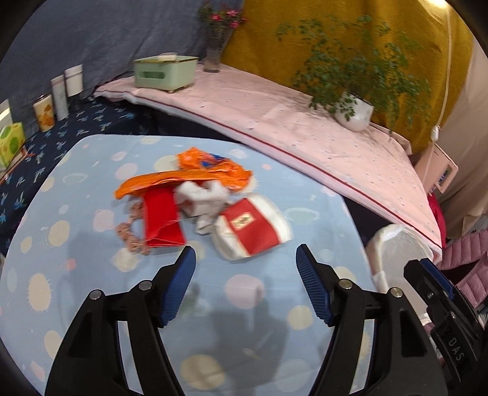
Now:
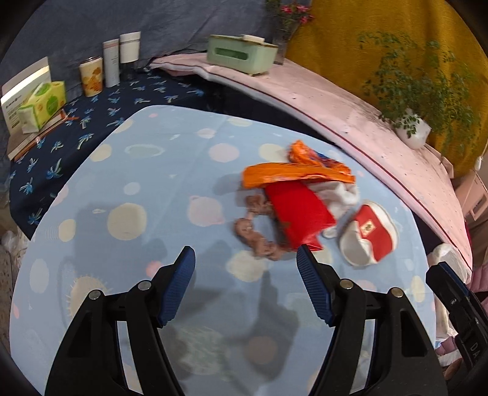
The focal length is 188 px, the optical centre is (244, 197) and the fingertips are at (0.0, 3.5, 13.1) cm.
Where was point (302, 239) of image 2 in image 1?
[150, 236]
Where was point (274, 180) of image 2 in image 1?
[132, 190]
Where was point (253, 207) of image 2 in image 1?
[133, 213]
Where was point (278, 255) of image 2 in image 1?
[145, 250]
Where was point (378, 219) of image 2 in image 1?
[257, 210]
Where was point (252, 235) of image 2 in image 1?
[124, 235]
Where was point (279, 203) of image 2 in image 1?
[147, 207]
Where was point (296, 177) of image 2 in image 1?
[149, 184]
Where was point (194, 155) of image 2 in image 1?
[105, 177]
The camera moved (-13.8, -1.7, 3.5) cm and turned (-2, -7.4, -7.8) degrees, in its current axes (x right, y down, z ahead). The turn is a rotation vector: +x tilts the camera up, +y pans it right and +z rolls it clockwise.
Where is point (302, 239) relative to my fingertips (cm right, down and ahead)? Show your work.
In image 1: (150, 236)
Lens distortion: too large to triangulate
Depth by eye: about 16.4 cm
Right of the camera: about 5.3 cm
Down from the camera: about 3.8 cm
From the fingertips = (right, down, depth) - fingertips = (5.3, 3.8, 16.4) - (0.0, 3.5, 13.1) = (5.3, 0.3, 3.3) cm
If I closed now, would that point be between the fingertips? no
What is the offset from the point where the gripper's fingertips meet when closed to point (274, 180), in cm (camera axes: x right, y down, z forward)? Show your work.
In image 1: (132, 190)
Lens distortion: too large to triangulate
Depth by eye: about 18.6 cm
Right of the camera = (x - centre x) * depth / focal length = (274 - 244) * 18.6 / 188 = 3.0 cm
Down from the camera = (y - centre y) * depth / focal length = (180 - 197) * 18.6 / 188 = -1.7 cm
From the fingertips = (right, down, depth) - fingertips = (3.0, -1.7, 18.6) - (0.0, 3.5, 13.1) = (3.0, -5.2, 5.5) cm
If I closed now, would that point be between the fingertips? no
